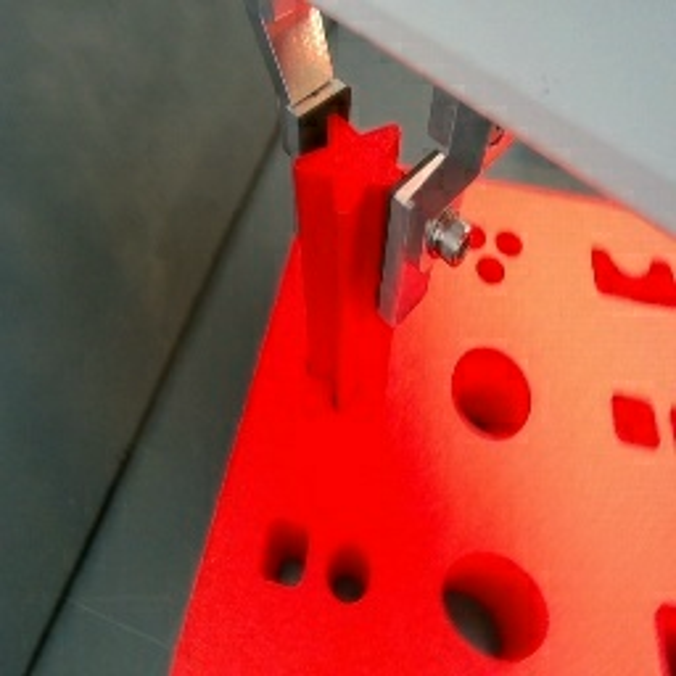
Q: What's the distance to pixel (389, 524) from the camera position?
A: 6.4 inches
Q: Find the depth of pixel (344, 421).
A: 7.2 inches
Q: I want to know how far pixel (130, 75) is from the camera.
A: 10.2 inches
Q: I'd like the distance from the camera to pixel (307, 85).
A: 5.0 inches
